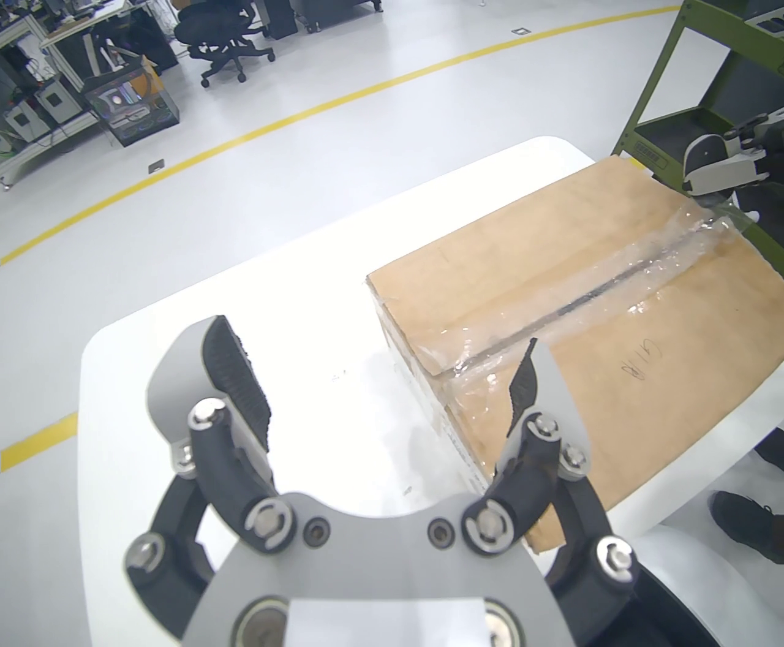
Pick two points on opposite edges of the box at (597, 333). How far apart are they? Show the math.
Real size ~ 25.1 cm
Edges: (523, 197), (668, 463)
Size in pixels = sqrt((668 - 523)**2 + (463 - 197)**2) = 303 px
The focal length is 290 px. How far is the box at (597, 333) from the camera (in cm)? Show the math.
Depth = focal length * real size / size in pixels = 290 * 25.1 / 303 = 24.0 cm
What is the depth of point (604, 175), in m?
0.291
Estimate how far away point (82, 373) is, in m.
0.462
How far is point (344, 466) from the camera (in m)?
0.355
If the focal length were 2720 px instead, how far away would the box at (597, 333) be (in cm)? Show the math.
Depth = focal length * real size / size in pixels = 2720 * 25.1 / 303 = 225.3 cm
